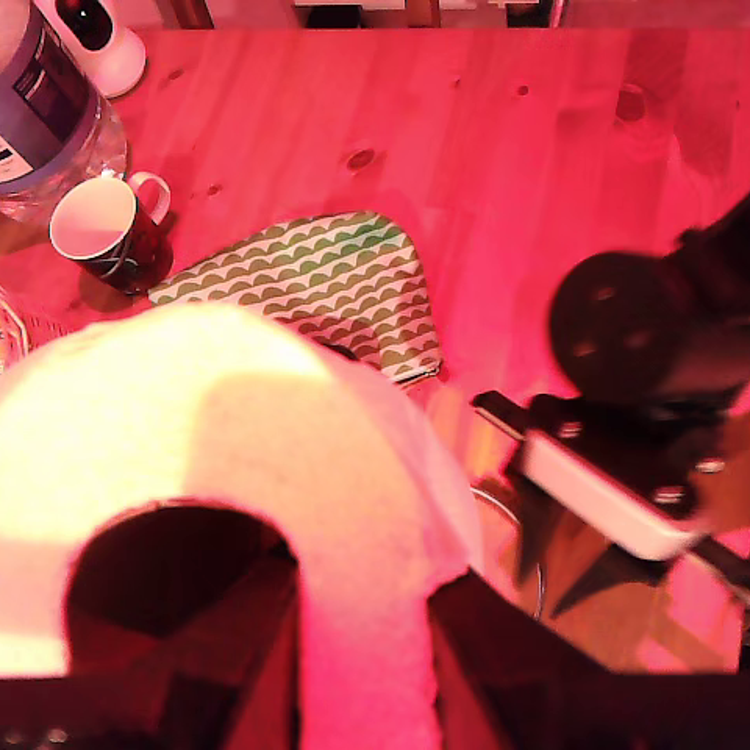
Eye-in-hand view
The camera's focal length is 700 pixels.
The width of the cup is 9.7 cm.
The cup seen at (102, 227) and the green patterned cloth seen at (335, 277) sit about 21.2 cm from each other.
